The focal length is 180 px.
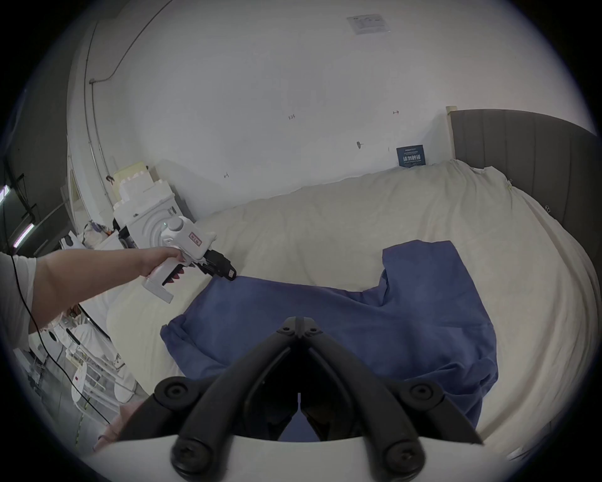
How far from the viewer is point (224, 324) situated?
33.3cm

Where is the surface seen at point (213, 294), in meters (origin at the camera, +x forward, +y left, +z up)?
(0.433, 0.239, -0.144)

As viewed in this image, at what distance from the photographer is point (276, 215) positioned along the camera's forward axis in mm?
783

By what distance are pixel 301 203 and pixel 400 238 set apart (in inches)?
20.49

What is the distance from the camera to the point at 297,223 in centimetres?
62.6

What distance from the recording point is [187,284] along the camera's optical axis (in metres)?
0.519

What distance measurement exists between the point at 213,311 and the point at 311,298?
245 millimetres

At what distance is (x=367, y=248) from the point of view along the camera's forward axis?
39.2 centimetres

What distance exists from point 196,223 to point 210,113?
88.5 cm

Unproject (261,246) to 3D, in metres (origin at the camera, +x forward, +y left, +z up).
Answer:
(0.568, 0.129, -0.018)

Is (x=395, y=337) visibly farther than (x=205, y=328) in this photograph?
No

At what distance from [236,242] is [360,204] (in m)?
0.487

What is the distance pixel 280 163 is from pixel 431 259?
41.90 inches

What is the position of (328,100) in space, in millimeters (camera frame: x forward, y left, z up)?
(820, -156, 815)

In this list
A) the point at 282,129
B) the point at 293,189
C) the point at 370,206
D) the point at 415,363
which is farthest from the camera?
the point at 293,189

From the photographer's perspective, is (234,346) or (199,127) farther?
(199,127)

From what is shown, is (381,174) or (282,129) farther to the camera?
(282,129)

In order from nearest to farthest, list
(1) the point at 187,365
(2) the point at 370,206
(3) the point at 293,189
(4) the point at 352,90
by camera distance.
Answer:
(1) the point at 187,365
(2) the point at 370,206
(4) the point at 352,90
(3) the point at 293,189

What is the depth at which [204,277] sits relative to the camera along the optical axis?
51.9 centimetres

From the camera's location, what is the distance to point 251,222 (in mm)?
827

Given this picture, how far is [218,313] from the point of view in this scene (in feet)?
1.201

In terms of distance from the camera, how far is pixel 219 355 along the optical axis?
26.9 cm

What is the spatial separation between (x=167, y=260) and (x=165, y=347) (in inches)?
8.82
